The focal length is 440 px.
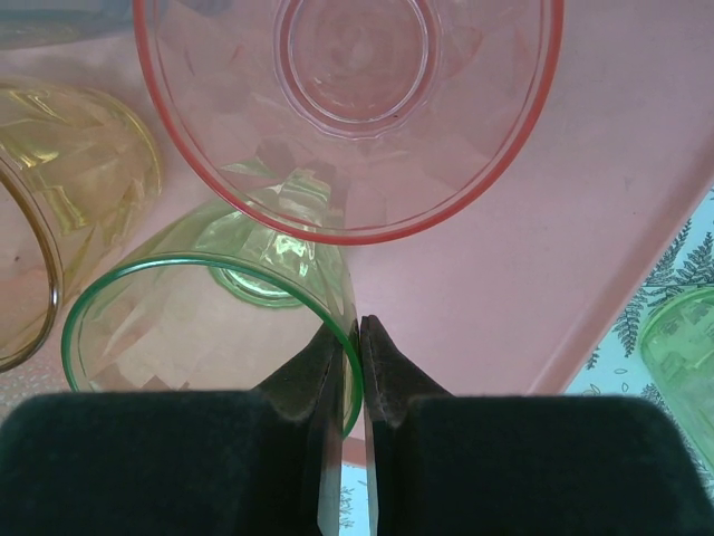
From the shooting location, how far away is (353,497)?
0.29m

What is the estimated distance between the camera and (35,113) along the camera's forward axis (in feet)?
0.39

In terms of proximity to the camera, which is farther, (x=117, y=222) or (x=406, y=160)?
(x=406, y=160)

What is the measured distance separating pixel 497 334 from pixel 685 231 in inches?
3.82

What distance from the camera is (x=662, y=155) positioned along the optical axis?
181 millimetres

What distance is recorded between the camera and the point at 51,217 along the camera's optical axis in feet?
0.35

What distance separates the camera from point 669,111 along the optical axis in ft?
0.57

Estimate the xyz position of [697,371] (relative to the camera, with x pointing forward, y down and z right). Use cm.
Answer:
(23.2, 5.6, 18.1)

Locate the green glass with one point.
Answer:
(212, 324)

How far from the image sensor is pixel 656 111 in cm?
17.3

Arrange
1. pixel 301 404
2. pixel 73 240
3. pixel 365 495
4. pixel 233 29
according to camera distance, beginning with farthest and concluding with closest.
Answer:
pixel 365 495, pixel 233 29, pixel 73 240, pixel 301 404

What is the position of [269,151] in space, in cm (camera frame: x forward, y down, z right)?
(17.6, -4.6, -3.6)

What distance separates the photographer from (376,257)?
0.20 meters

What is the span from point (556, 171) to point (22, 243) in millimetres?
245

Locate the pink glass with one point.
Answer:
[346, 112]

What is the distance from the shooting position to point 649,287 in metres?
0.21

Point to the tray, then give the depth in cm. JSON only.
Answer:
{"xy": [502, 257], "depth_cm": 20.3}

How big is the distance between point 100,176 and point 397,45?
4.49 inches

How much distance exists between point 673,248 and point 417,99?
5.47 inches

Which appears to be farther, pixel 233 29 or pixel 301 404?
pixel 233 29
